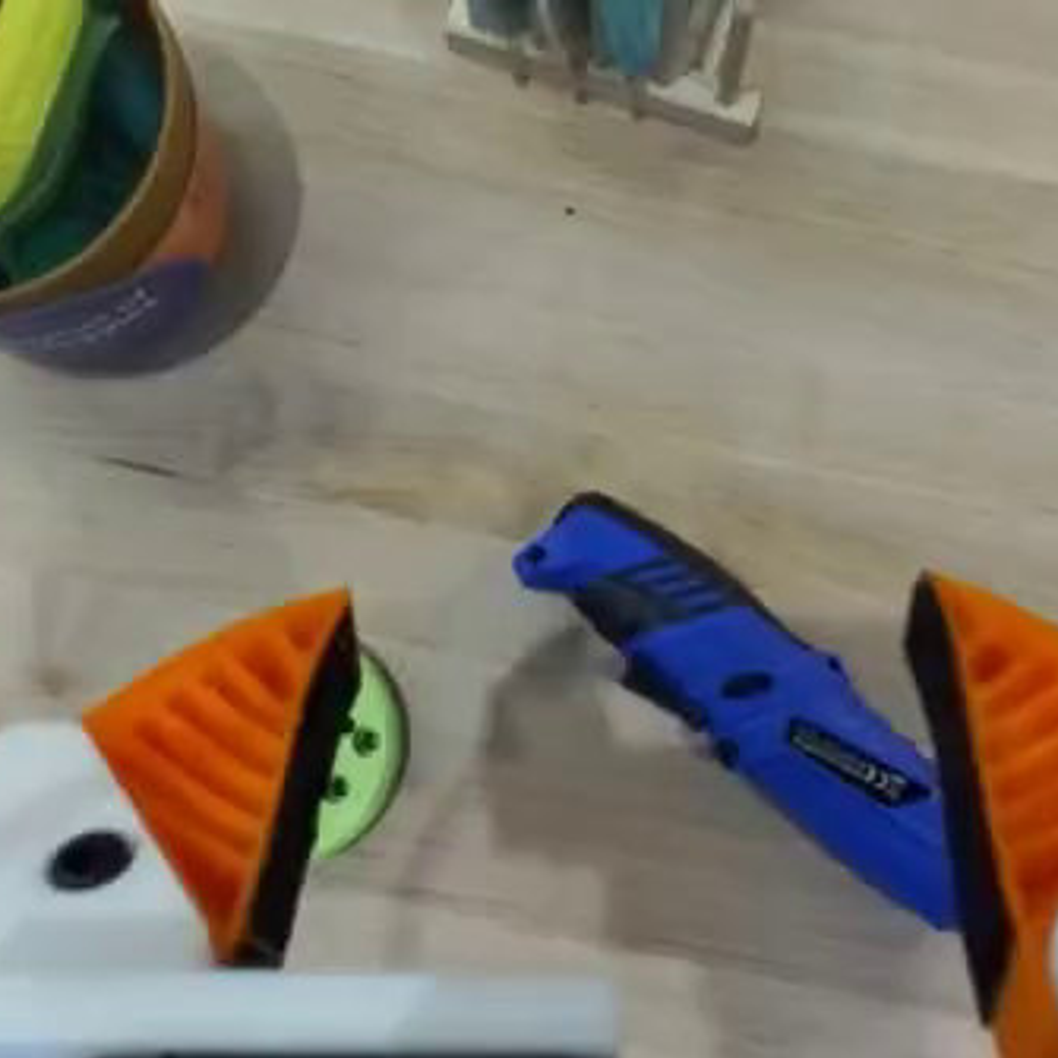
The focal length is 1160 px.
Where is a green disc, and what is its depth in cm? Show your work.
Position in the image: (374, 743)
Edge pixels: (345, 848), (390, 680)
Size in pixels = √((390 - 345)² + (848 - 680)²) = 174 px
Real size ≈ 6.0 cm
Depth = focal length · real size / size in pixels = 1160 · 6.0 / 174 = 40.0 cm
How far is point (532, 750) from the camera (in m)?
0.425
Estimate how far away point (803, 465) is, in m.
0.441
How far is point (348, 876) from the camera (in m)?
0.418
